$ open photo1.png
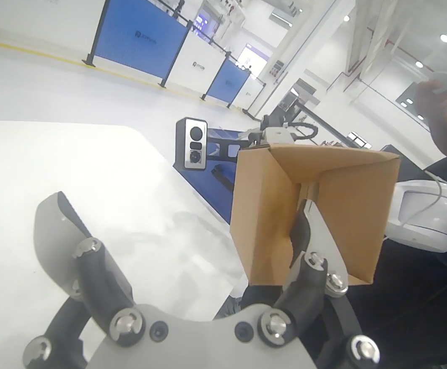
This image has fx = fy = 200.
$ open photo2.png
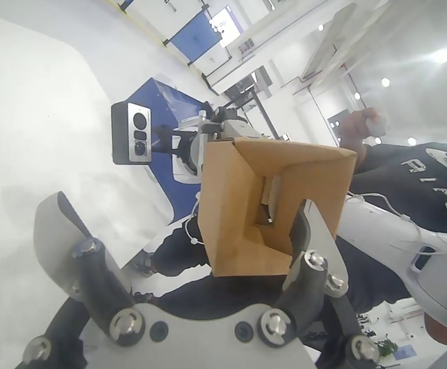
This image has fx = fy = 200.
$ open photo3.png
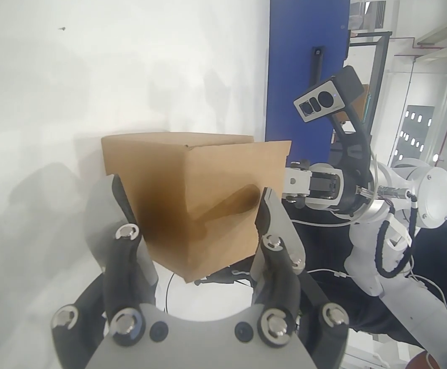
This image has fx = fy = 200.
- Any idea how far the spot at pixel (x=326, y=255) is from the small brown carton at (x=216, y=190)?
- 0.54m
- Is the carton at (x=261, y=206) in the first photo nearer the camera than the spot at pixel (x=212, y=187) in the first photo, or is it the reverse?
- the carton at (x=261, y=206) in the first photo
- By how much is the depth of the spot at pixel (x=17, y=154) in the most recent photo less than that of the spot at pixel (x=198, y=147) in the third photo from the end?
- 0.17m
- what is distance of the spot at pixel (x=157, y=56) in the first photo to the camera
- 3.22m
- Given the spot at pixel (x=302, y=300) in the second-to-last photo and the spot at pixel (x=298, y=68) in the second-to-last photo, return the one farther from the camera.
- the spot at pixel (x=298, y=68) in the second-to-last photo
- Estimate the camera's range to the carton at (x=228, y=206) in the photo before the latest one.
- 0.14m
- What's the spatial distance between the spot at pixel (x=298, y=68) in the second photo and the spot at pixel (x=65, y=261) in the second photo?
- 7.91m
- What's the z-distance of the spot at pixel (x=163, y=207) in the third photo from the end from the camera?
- 0.49m
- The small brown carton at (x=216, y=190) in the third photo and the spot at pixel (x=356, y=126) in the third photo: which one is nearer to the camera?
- the small brown carton at (x=216, y=190) in the third photo
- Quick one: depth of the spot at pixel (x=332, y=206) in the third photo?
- 0.24m
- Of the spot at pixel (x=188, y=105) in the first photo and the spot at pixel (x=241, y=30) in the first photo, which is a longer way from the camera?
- the spot at pixel (x=241, y=30) in the first photo
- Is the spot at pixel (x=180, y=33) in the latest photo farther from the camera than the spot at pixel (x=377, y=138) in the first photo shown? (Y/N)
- N
